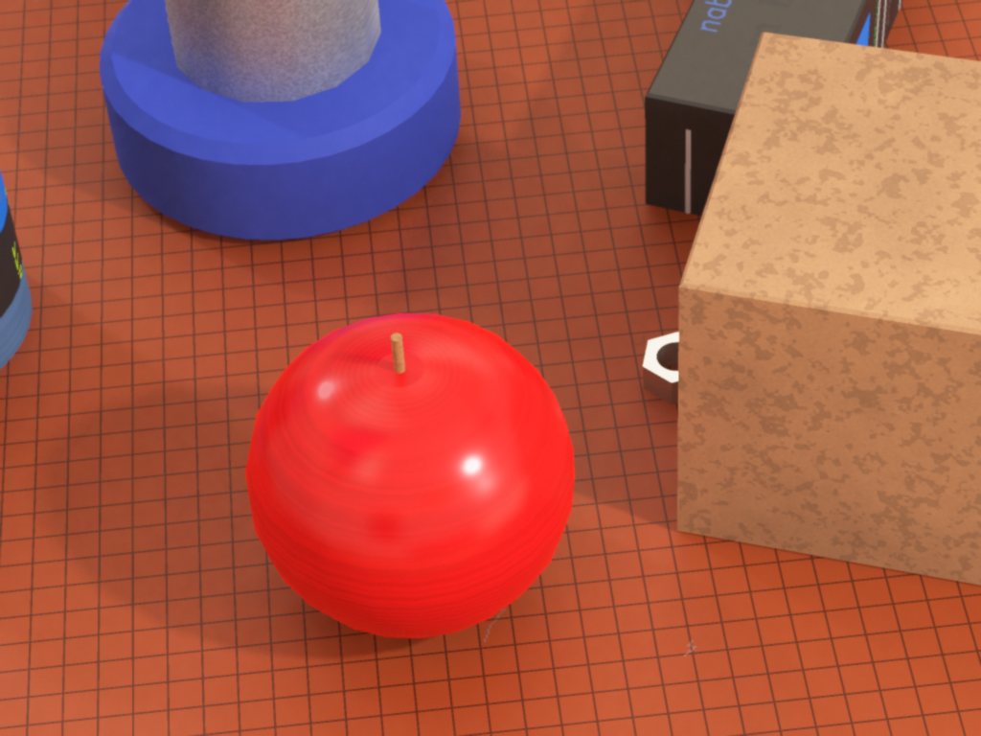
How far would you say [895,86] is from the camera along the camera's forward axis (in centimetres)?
61.0

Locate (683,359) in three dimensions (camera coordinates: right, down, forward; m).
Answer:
(0.044, -0.002, 0.583)

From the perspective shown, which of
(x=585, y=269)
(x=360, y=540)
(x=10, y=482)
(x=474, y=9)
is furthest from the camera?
(x=474, y=9)

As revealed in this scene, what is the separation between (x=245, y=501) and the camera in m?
0.64

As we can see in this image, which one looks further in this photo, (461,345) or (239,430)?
(239,430)

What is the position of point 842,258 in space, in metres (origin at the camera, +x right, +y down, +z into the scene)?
(0.078, -0.024, 0.570)

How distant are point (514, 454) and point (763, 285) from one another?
0.217ft

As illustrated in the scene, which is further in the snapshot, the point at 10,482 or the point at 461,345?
the point at 10,482

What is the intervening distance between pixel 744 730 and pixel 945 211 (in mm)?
126

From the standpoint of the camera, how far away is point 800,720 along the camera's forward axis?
586mm

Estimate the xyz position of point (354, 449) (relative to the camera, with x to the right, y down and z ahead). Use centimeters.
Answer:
(-3.0, 1.8, 56.3)

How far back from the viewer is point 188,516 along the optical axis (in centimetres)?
63.8

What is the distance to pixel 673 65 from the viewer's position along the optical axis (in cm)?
68.8

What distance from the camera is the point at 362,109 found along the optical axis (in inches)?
27.12

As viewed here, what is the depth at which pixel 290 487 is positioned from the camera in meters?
0.57

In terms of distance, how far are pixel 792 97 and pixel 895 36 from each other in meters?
0.16

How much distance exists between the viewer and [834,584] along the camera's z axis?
0.61 meters

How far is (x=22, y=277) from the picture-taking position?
0.68 m

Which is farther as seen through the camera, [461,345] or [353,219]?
[353,219]

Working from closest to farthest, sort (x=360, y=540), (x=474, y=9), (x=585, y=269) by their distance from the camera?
1. (x=360, y=540)
2. (x=585, y=269)
3. (x=474, y=9)

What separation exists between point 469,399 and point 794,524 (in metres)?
0.09

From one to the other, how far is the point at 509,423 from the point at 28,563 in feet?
0.45

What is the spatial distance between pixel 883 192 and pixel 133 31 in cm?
23.7
